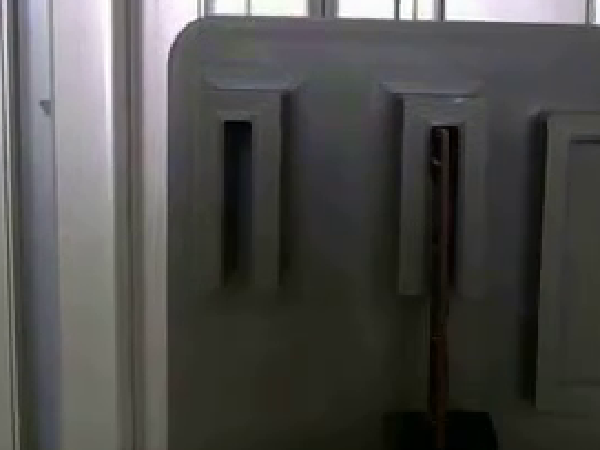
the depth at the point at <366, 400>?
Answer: Approximately 17.8cm.
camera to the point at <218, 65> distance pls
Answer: Approximately 16.8cm.
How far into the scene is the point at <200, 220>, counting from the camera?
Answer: Approximately 16.3cm.
